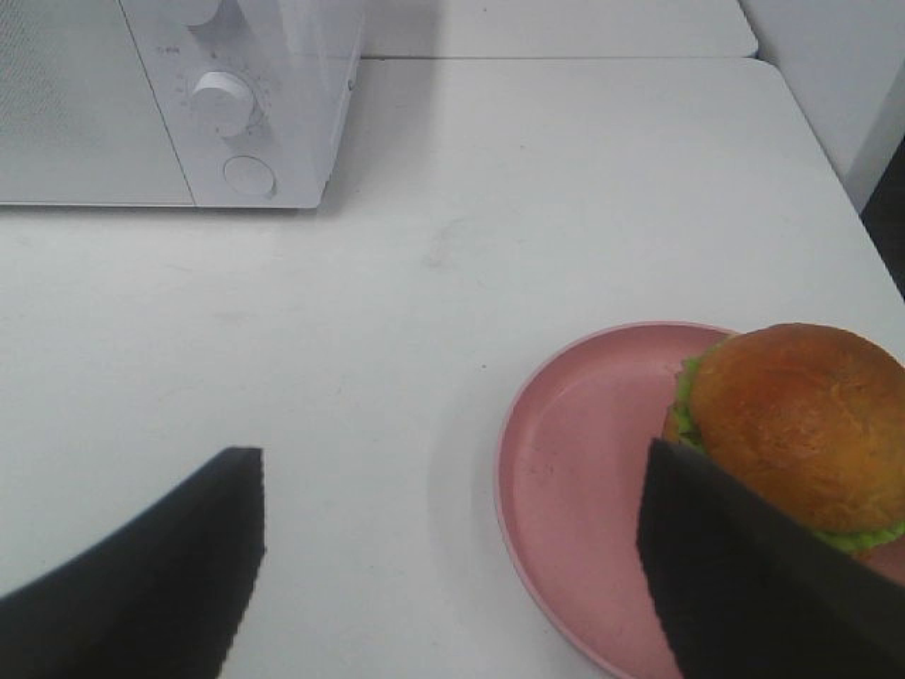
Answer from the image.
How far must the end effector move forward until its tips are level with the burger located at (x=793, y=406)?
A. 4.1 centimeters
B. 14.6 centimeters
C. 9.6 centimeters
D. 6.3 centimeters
B
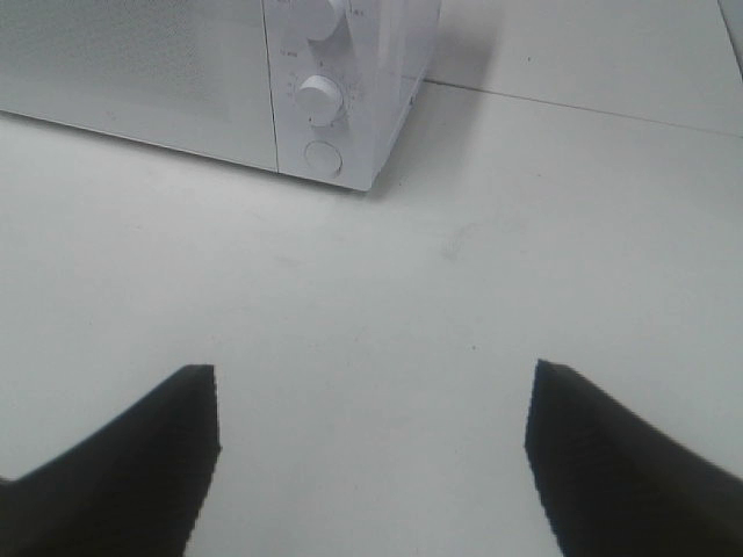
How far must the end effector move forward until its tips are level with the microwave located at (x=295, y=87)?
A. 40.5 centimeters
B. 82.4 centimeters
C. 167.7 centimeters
A
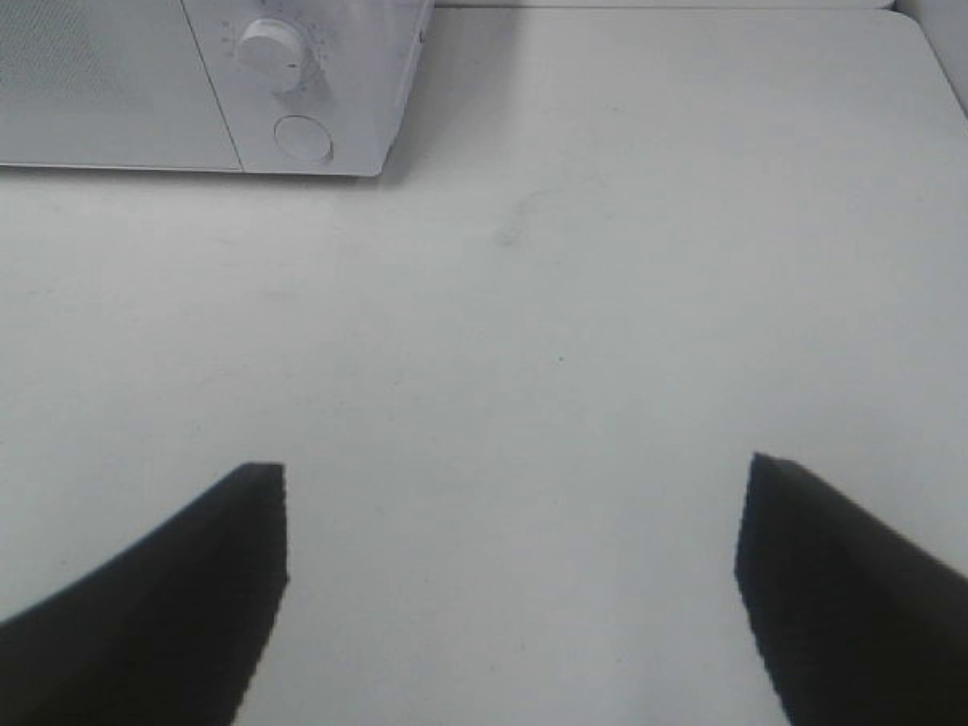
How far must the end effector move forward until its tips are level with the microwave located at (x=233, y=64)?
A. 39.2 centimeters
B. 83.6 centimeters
A
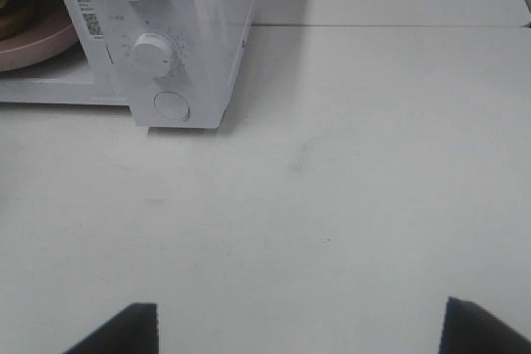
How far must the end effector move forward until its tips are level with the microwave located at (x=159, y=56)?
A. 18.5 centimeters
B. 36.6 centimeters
B
